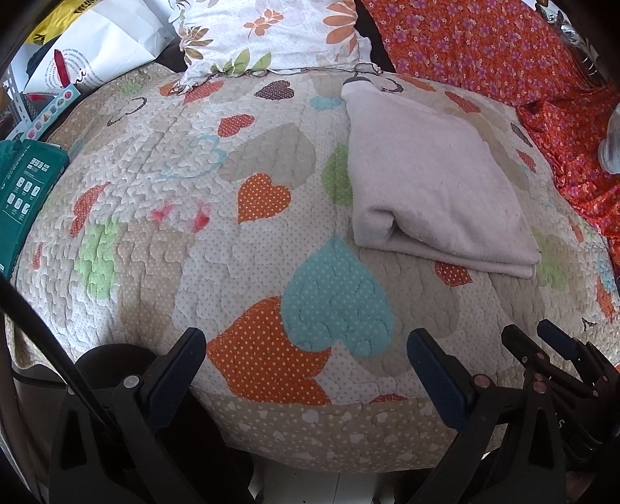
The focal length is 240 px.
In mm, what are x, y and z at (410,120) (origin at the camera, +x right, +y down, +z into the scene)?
(115, -154, 213)

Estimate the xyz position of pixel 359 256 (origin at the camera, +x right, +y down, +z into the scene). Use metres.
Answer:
(0.044, -0.003, 0.197)

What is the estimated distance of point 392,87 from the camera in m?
0.355

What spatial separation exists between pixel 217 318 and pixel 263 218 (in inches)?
3.92

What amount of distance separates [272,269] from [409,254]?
0.118 metres

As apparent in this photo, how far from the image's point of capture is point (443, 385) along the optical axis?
0.067m

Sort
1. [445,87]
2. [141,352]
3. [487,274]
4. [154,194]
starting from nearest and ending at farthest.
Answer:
[141,352]
[487,274]
[154,194]
[445,87]

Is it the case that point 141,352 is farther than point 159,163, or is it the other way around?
point 159,163

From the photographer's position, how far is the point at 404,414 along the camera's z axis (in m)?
0.148

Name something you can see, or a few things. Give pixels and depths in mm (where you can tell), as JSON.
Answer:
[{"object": "floral pillow", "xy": [271, 35]}, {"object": "heart-patterned quilt", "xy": [202, 186], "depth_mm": 242}, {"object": "pale pink garment", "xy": [433, 178], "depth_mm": 178}, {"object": "green box", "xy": [23, 182]}, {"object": "orange flowered cloth", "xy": [503, 50]}]

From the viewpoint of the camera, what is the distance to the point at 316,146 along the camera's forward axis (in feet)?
0.858

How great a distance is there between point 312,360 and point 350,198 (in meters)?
0.152

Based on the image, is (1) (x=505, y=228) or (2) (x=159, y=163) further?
(2) (x=159, y=163)

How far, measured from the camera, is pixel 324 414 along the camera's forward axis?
0.511 ft

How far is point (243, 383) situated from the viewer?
0.165 meters

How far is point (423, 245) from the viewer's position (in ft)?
0.600

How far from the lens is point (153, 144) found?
0.287 m

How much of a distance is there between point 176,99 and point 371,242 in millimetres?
478
